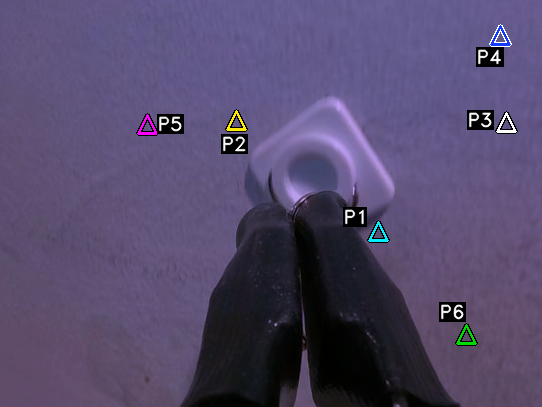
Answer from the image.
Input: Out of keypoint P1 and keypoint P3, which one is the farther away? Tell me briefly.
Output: Keypoint P1 is further away.
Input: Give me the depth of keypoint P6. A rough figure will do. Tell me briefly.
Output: Somewhere near 112 mm.
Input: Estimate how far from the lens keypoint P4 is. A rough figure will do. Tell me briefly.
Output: Somewhere near 93 mm.
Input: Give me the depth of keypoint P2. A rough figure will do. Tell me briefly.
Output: It's 129 mm away.
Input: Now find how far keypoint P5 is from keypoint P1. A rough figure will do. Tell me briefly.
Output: It comes to 100 mm.
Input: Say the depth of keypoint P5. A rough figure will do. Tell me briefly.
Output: The depth is 146 mm.
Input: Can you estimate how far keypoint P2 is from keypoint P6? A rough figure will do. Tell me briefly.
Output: Approximately 104 mm.
